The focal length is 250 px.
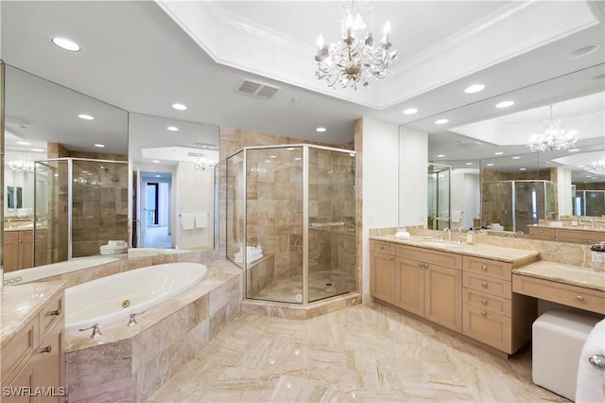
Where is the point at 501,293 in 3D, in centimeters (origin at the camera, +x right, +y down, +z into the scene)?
(168, 78, 208)

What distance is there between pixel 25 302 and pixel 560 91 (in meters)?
4.06

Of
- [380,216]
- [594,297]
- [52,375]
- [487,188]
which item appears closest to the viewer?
[52,375]

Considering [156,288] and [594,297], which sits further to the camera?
[156,288]

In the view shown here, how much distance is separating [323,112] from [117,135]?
247 centimetres

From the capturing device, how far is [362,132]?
128 inches

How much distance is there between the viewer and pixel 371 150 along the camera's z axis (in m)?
3.32

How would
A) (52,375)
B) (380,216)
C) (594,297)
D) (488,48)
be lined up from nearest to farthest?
1. (52,375)
2. (594,297)
3. (488,48)
4. (380,216)

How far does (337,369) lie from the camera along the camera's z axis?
2.00 meters

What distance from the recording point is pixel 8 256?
6.33 feet

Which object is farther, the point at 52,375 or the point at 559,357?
the point at 559,357

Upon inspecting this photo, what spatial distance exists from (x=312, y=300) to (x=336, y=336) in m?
0.62

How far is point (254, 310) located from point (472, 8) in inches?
137

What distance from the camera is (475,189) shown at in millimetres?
2881

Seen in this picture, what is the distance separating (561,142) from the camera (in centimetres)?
226

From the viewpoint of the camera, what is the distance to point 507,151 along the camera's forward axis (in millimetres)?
2629

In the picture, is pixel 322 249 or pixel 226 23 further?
pixel 322 249

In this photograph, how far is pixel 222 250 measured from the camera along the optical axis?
3654mm

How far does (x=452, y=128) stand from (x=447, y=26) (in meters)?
1.51

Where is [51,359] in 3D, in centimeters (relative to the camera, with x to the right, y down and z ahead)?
(-126, 80, 124)

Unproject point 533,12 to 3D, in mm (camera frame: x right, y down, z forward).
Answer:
(1637, -1336, 1744)

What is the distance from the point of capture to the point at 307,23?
2.01 m

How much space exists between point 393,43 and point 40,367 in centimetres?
317
